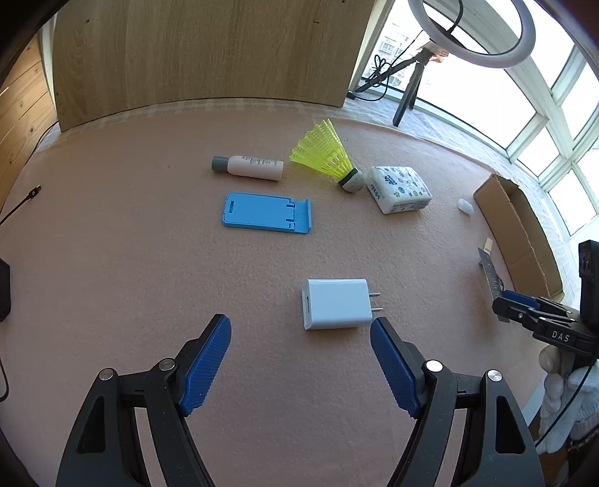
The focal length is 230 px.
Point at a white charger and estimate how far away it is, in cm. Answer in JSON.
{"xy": [335, 303], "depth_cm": 15.7}
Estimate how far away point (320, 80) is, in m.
0.301
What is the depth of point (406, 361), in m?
0.076
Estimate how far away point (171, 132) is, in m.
0.233
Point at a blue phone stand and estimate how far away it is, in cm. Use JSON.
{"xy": [266, 213], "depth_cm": 20.0}
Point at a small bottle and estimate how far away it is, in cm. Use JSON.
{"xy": [250, 168], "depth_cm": 20.8}
